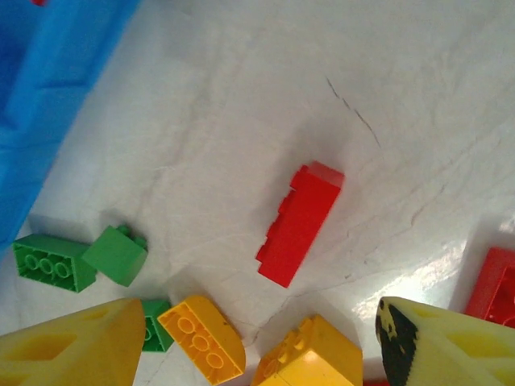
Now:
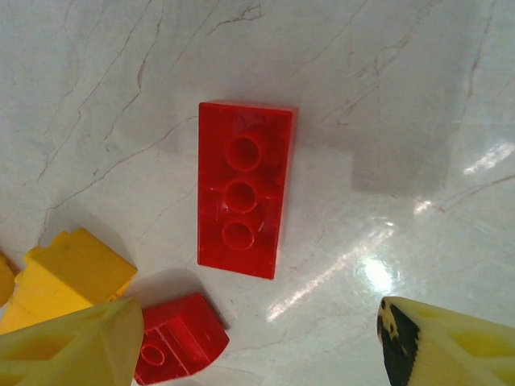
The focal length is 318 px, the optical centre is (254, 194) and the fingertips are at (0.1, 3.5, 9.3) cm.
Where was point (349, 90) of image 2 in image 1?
out of view
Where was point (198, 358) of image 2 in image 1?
out of view
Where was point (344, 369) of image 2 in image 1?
out of view
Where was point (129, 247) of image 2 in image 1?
[360, 335]
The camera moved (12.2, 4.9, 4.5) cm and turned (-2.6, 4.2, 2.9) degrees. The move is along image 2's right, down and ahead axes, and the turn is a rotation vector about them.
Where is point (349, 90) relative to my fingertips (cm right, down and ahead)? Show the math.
In image 1: out of view, so can't triangulate
Estimated depth ~ 11.4 cm
Right of the camera = (x - centre x) * depth / focal length = (349 - 254) * 11.4 / 318 = 3.4 cm
Down from the camera = (y - centre y) * depth / focal length = (90 - 194) * 11.4 / 318 = -3.7 cm
From the fingertips = (right, down, depth) - fingertips = (3.4, -3.7, 11.4) - (0.1, 3.5, 9.3) = (3.3, -7.2, 2.1) cm
Between the fingers? no
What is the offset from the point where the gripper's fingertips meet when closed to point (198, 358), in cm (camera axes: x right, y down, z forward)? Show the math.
In image 1: out of view, so can't triangulate
Estimated depth ~ 15.2 cm
Right of the camera = (x - centre x) * depth / focal length = (198 - 254) * 15.2 / 318 = -2.7 cm
Down from the camera = (y - centre y) * depth / focal length = (358 - 194) * 15.2 / 318 = 7.8 cm
From the fingertips = (right, down, depth) - fingertips = (-2.7, 7.8, 15.2) - (0.1, 3.5, 9.3) = (-2.8, 4.3, 5.9) cm
Between the fingers? no
